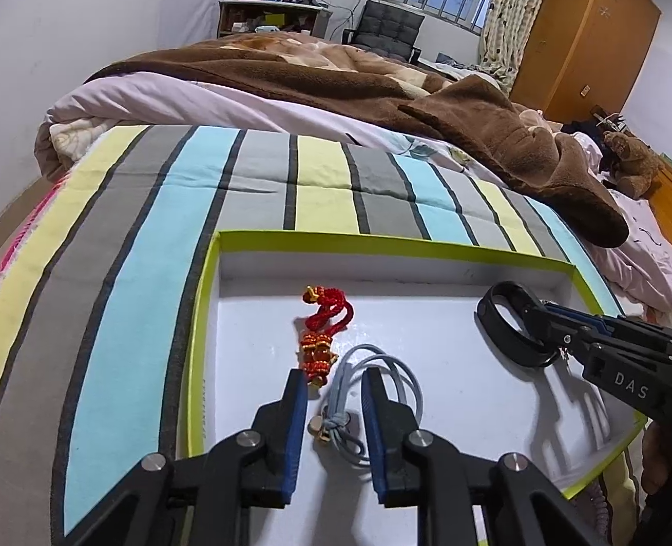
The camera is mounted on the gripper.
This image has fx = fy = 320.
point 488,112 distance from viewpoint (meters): 0.583
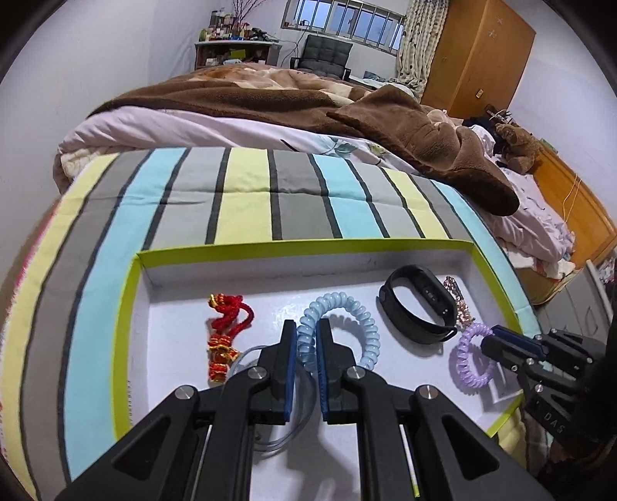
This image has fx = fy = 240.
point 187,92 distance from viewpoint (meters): 0.401
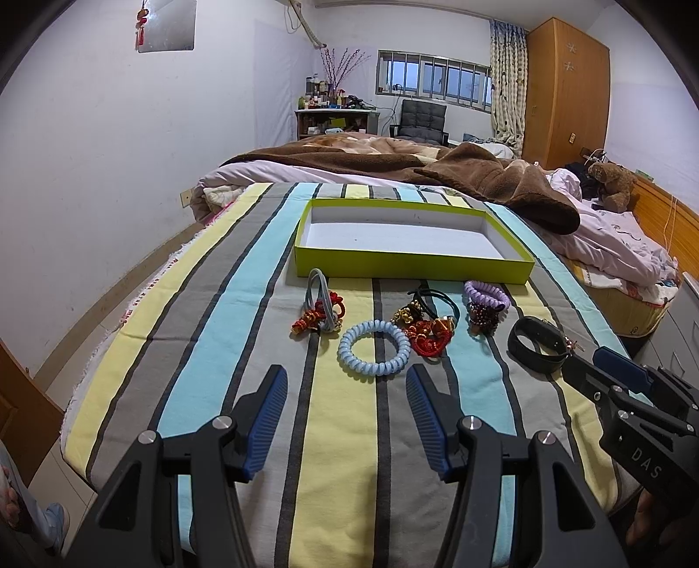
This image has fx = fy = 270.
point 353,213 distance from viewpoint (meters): 0.376
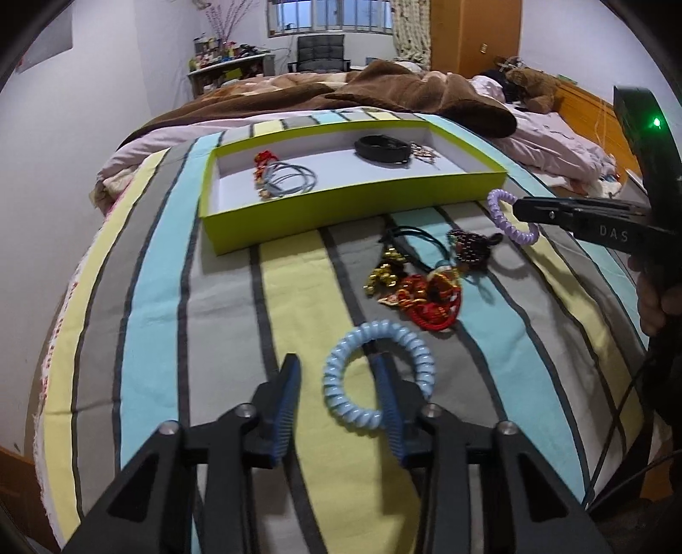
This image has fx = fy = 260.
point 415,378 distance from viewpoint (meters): 0.119
